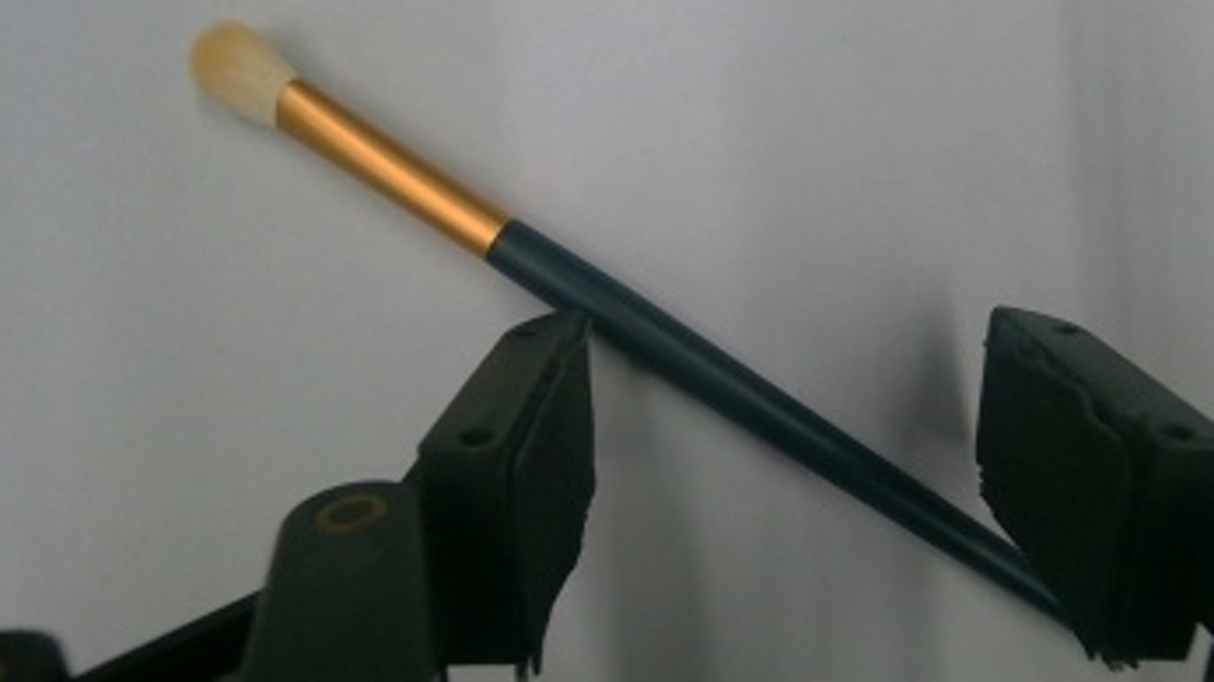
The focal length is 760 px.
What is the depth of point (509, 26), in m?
0.11
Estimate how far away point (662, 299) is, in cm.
11.1
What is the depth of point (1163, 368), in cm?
11.4
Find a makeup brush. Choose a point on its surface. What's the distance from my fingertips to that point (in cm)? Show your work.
Where the fingertips would meet: pixel (779, 358), depth ≈ 11.2 cm
Makeup brush: pixel (243, 75), depth ≈ 10.1 cm
Forward = object depth - fingertip depth = 10.1 - 11.2 = -1.1 cm
Right of the fingertips ≈ -7.3 cm
Down from the fingertips ≈ -3.9 cm
Distance = sqrt(forward^2 + right^2 + down^2) = sqrt((-1.1)^2 + (-7.3)^2 + (-3.9)^2) = 8.3 cm
